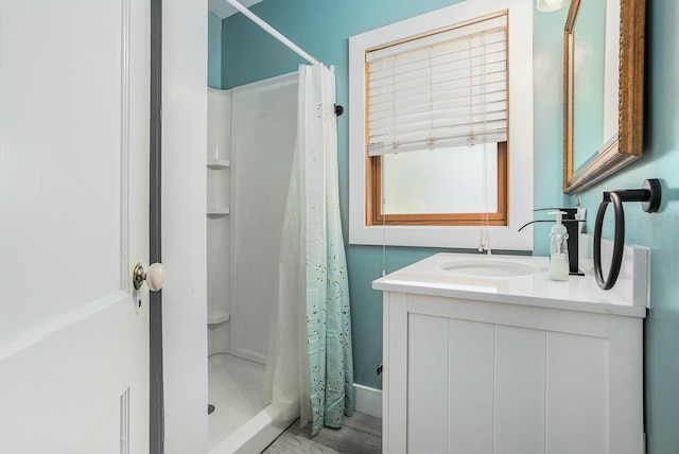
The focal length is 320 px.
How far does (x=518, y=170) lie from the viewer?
1347 mm

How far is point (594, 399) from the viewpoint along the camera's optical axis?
632mm

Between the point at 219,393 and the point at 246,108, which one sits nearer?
the point at 219,393

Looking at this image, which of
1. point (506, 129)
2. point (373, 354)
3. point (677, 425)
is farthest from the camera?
point (373, 354)

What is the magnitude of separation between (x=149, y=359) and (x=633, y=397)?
3.10 ft

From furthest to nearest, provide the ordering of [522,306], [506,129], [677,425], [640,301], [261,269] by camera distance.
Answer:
[261,269] > [506,129] > [522,306] > [640,301] > [677,425]

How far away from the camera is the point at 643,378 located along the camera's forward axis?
59 centimetres

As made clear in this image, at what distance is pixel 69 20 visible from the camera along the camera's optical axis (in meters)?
0.40

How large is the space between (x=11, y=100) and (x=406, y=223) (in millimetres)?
1482

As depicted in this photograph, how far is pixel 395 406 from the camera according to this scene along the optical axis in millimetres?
832

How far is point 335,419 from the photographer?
1477 millimetres

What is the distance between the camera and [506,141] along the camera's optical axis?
1.40 m

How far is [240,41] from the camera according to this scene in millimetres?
2123

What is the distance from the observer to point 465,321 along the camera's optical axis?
29.8 inches

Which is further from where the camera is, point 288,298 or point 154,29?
point 288,298

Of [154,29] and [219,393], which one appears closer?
[154,29]

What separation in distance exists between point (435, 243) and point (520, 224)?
0.36 m

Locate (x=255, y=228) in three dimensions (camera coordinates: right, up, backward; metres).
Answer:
(-0.54, -0.01, -2.04)

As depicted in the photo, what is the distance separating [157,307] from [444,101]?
1404mm

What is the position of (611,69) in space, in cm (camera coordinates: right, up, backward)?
(59, 34, -69)

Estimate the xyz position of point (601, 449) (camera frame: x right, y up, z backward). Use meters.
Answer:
(0.52, -0.44, -0.63)

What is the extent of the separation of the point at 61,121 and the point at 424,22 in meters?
1.57

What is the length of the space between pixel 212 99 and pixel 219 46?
1.49 feet
